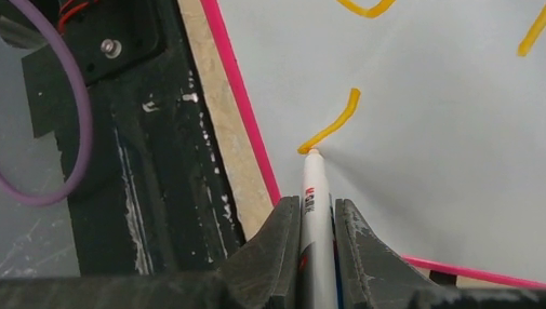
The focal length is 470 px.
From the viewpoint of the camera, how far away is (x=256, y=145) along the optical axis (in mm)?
205

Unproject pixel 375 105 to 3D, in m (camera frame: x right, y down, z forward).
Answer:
(0.037, -0.017, 0.163)

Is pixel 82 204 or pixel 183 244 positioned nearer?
pixel 183 244

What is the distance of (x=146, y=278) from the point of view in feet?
0.12

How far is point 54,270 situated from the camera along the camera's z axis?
0.33m

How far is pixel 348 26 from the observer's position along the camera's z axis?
144 mm

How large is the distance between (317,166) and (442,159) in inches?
1.96

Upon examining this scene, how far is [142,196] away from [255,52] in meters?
0.17

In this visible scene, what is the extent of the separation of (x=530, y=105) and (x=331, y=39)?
0.218 feet

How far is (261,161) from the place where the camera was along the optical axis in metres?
0.21

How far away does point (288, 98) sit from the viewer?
17.7 cm

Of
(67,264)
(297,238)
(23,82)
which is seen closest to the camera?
(297,238)

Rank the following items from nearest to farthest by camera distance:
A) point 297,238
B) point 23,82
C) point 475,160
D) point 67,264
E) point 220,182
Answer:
point 297,238, point 475,160, point 220,182, point 67,264, point 23,82

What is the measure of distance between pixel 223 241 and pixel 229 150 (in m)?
0.05

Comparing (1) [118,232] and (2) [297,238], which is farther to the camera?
(1) [118,232]

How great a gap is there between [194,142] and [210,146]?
0.01 meters

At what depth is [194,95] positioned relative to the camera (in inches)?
12.13

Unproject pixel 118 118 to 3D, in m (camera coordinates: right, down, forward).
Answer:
(-0.103, -0.025, 0.327)

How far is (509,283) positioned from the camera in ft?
0.67

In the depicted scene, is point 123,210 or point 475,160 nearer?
point 475,160

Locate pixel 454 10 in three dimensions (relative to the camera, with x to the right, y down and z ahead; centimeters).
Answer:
(5.2, -4.1, 12.6)

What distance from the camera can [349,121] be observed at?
0.17 m

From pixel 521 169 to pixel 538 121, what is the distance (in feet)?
0.07
